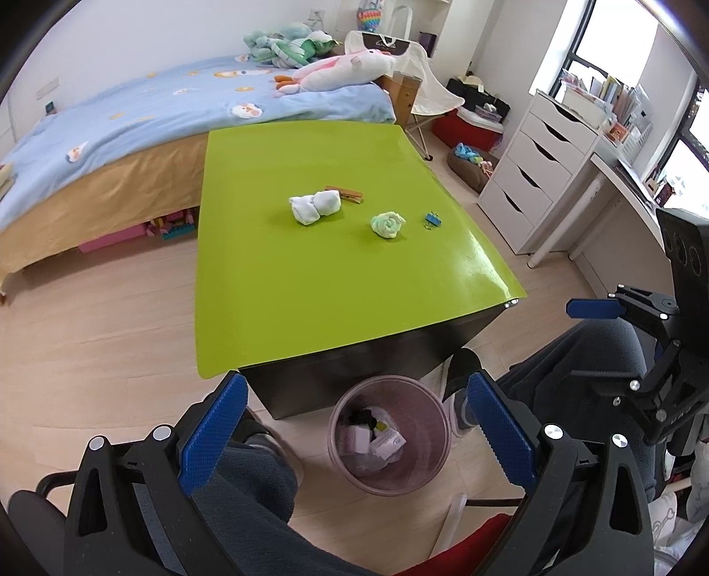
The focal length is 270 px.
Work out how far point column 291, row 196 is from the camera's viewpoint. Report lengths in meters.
I'd say 0.398 meters.
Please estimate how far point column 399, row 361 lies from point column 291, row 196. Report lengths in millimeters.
About 316 millimeters, straight-line.
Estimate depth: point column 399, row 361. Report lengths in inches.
About 17.0 inches from the camera.
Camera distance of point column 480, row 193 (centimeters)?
That's 127.5 centimeters.
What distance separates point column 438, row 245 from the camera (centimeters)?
39.7 centimeters from the camera.
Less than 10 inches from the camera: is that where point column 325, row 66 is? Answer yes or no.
no
